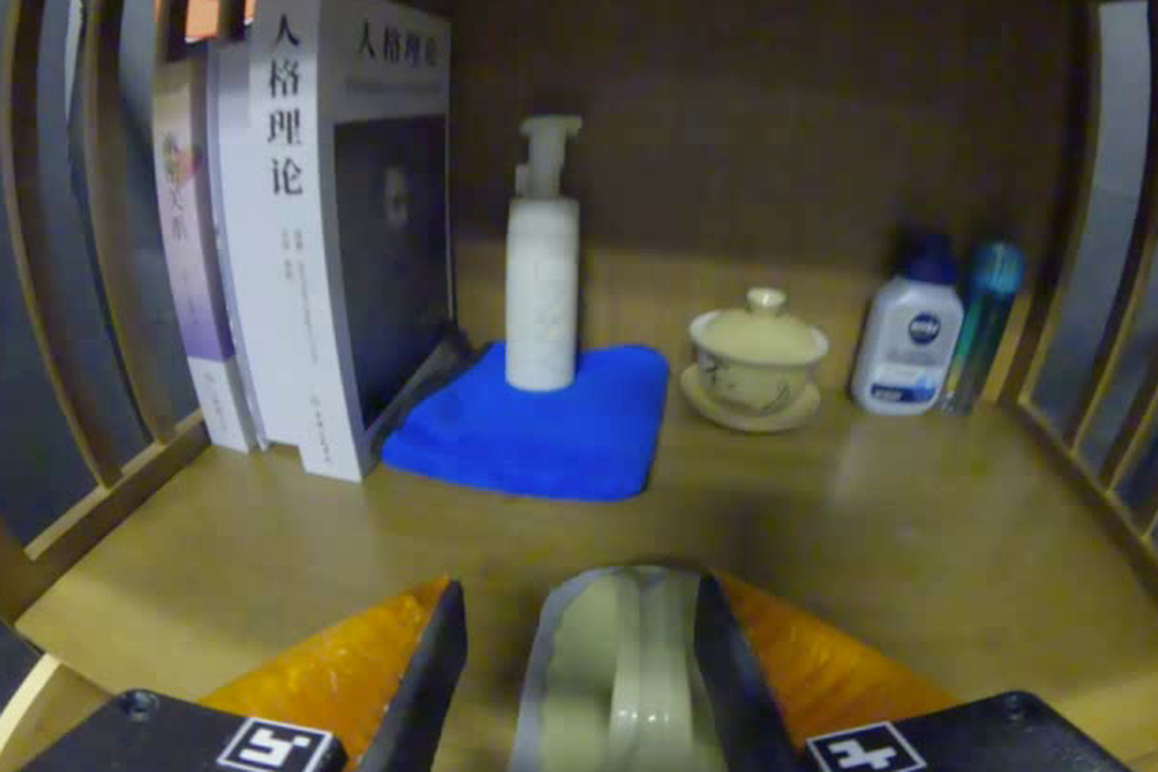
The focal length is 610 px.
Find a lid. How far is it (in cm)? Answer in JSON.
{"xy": [751, 333], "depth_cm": 34.3}
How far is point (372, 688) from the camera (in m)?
0.090
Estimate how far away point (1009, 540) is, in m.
0.249
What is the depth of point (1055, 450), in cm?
31.4
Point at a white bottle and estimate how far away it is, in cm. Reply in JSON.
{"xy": [919, 314], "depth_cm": 35.0}
